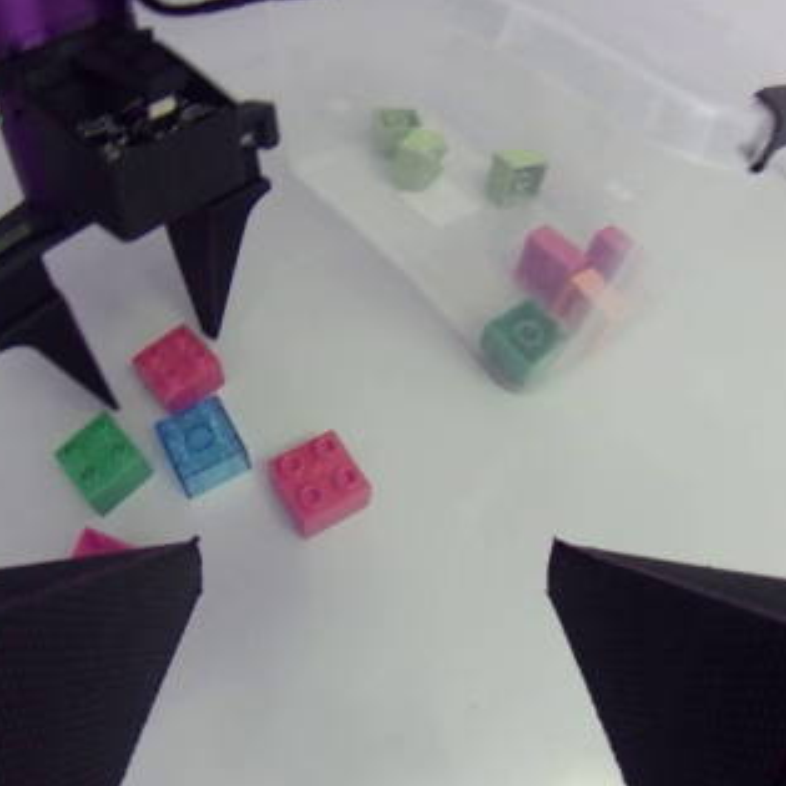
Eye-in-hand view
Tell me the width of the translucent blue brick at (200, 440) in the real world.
31 millimetres
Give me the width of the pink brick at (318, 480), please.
31 millimetres
